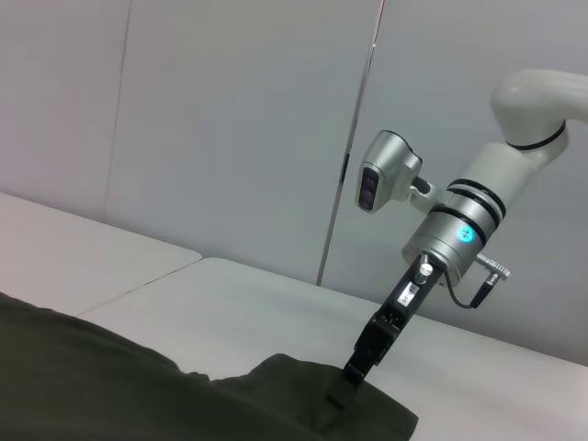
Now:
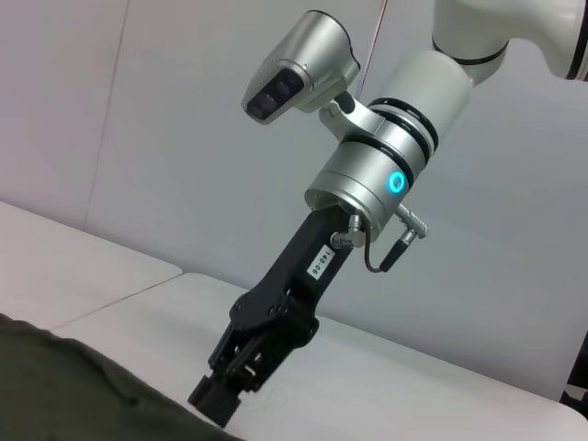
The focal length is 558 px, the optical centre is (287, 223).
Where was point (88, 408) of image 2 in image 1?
[114, 386]
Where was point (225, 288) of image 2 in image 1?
[245, 270]
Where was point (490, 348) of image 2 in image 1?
[515, 316]
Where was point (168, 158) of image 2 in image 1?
[181, 145]
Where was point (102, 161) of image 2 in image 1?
[117, 152]
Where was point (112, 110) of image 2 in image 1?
[123, 101]
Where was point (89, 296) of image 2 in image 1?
[111, 283]
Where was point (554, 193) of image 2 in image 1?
[573, 154]
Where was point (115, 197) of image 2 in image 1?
[132, 188]
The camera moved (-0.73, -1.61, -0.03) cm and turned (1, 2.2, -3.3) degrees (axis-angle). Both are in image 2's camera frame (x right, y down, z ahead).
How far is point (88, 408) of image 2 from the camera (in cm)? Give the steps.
Match in image 1: (114, 386)
Lens distortion: small
With the camera's turn undone = (114, 386) rotated by (-1, -2.2, 3.3) degrees = (80, 388)
Shift in y = 388 - 408 = -20 px
Pixels from centre = 388 - 223 = 165 px
Depth = (focal length * move down - pixels from centre * move ahead) / shift = (558 * (-1.61) - 165 * (-0.03)) / (-20) = (-898.38 - (-4.95)) / (-20) = -893.43 / (-20) = 44.7 cm
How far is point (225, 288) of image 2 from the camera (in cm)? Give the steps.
Match in image 1: (245, 270)
Lens distortion: small
With the camera's turn undone = (245, 270) rotated by (-1, -2.2, 3.3) degrees = (220, 277)
Shift in y = 277 - 288 = -11 px
Pixels from centre = 277 - 223 = 54 px
Depth = (focal length * move down - pixels from centre * move ahead) / shift = (558 * (-1.61) - 54 * (-0.03)) / (-11) = (-898.38 - (-1.62)) / (-11) = -896.76 / (-11) = 81.5 cm
